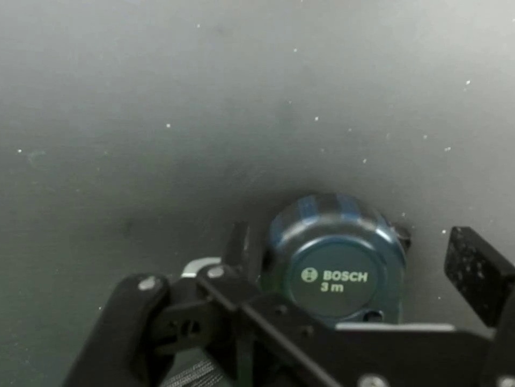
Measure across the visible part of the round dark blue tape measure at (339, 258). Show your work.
True span ~ 5.7 cm
Edges: (264, 249), (405, 267)
Apparent span = sqrt((405 - 264)**2 + (267 - 249)**2) = 142 px
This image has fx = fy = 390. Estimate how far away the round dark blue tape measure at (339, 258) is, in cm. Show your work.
Distance = focal length * true span / apparent span = 390 * 5.7 / 142 = 15.7 cm
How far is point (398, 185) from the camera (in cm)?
18.2
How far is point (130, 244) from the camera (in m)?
0.19
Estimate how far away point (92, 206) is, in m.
0.18
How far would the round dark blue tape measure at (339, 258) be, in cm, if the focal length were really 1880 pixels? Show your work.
Distance = focal length * true span / apparent span = 1880 * 5.7 / 142 = 75.5 cm
